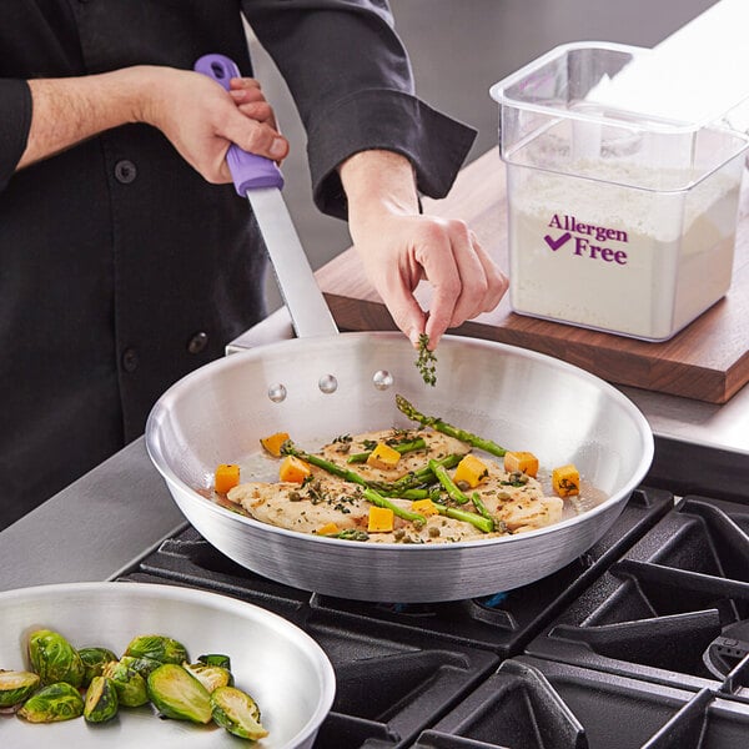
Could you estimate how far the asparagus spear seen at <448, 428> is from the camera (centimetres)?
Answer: Its depth is about 140.1 centimetres.
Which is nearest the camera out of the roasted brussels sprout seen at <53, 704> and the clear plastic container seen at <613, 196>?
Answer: Looks like the roasted brussels sprout.
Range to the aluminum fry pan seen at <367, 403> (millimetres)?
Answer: I'd estimate 1460 millimetres.
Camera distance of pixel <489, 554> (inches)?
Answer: 47.3 inches, roughly.
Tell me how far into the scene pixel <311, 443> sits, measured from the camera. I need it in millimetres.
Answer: Its depth is about 1434 millimetres.
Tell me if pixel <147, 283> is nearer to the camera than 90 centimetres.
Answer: No.
